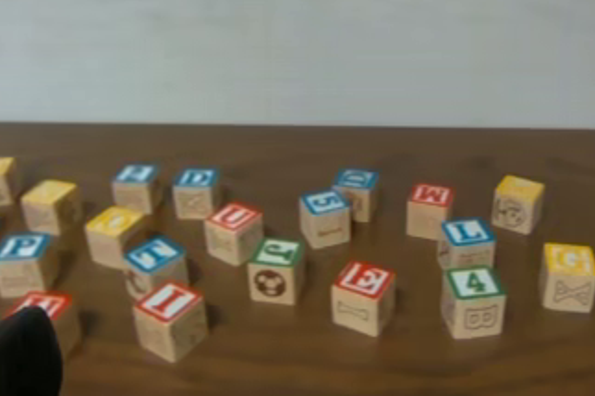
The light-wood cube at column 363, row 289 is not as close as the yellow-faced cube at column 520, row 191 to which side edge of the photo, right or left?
right
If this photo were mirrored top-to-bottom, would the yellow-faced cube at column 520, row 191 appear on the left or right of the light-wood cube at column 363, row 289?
right
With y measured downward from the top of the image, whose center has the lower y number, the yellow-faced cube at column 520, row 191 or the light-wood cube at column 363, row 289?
the yellow-faced cube
